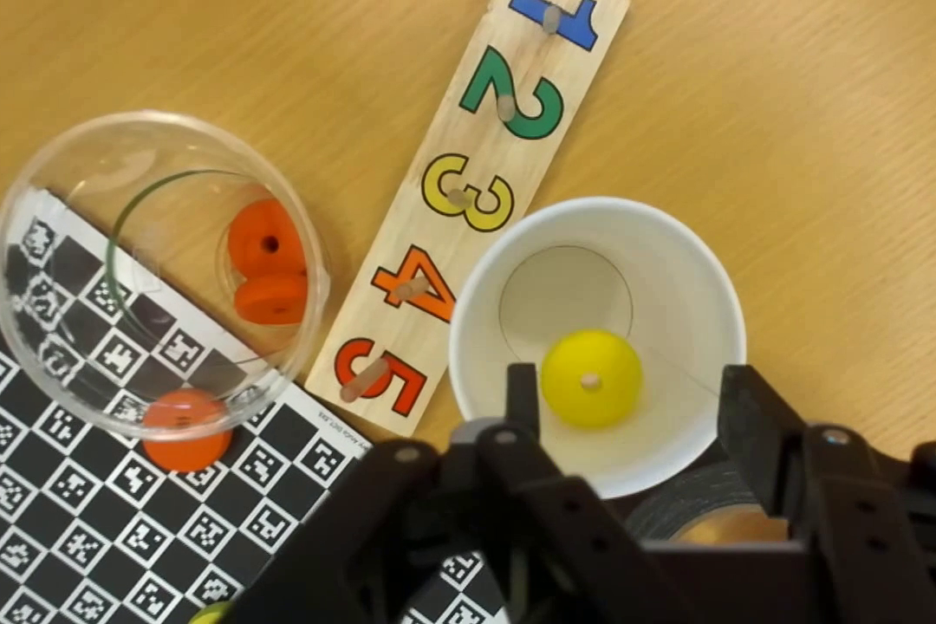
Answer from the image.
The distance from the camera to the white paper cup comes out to 283mm.
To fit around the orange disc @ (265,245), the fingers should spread 30mm.
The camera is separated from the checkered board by 290mm.
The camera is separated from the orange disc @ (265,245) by 269mm.
